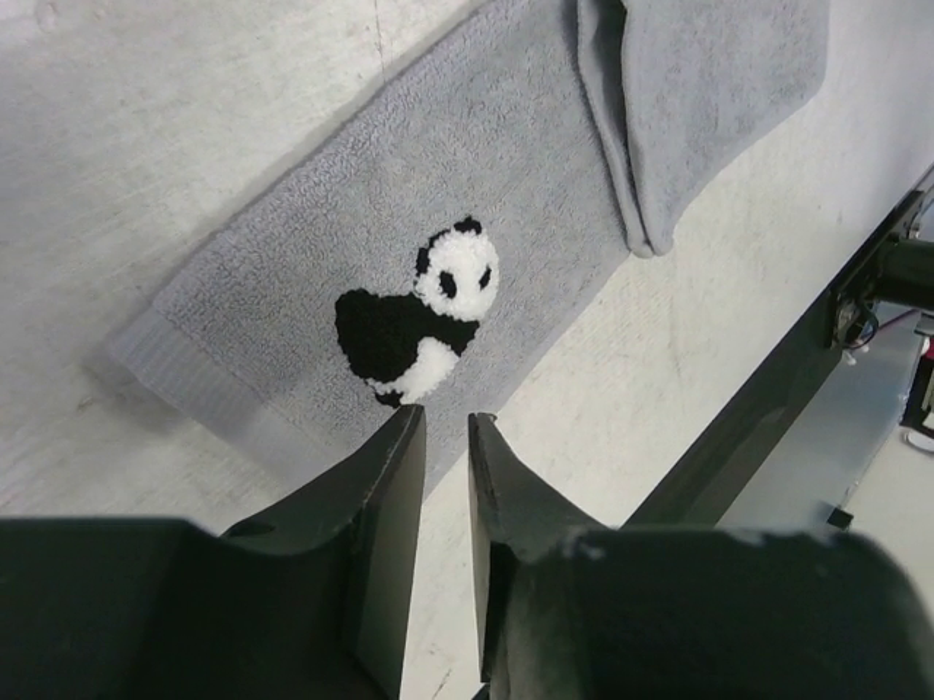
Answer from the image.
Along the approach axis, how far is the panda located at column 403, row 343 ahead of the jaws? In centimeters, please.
4.5 centimeters
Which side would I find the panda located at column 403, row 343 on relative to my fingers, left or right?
left
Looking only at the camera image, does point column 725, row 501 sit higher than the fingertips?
no
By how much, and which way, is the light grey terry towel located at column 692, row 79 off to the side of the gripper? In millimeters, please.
102 millimeters to the right
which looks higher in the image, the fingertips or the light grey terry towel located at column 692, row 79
the light grey terry towel located at column 692, row 79
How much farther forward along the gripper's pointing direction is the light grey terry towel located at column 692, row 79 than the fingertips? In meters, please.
0.172 meters
